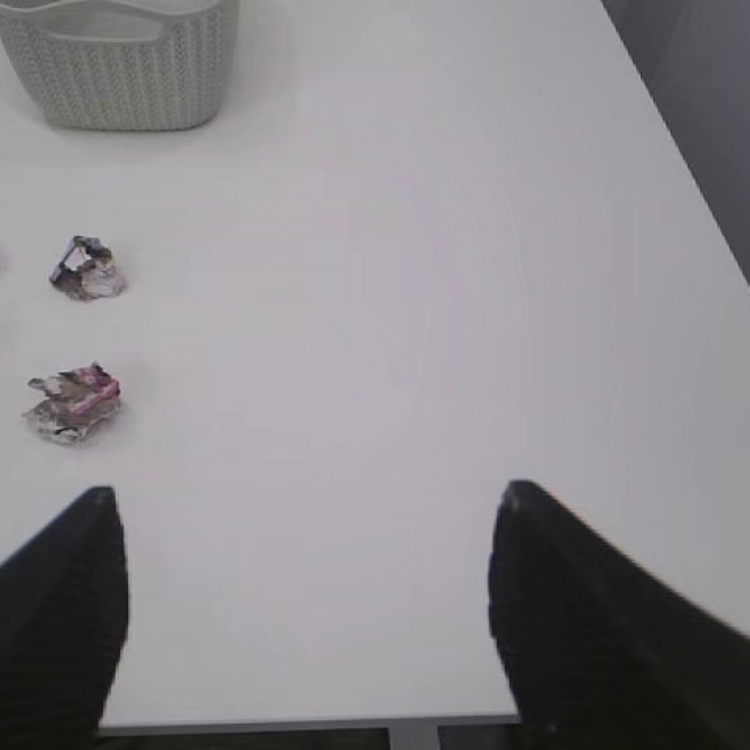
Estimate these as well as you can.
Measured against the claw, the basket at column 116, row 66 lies left.
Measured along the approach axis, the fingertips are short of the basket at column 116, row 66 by 15.9 inches.
